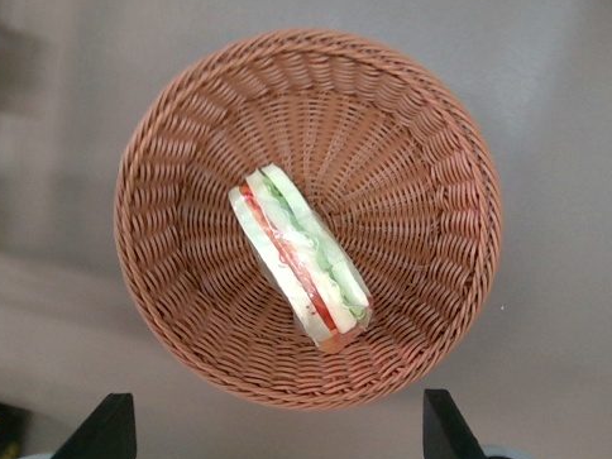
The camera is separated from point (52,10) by 39.8cm.
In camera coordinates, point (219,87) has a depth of 36.8cm.
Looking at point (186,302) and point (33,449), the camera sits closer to point (186,302).
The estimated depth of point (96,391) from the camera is 46.3cm.
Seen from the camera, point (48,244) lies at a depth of 43.7cm.
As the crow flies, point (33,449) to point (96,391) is 9.1cm.
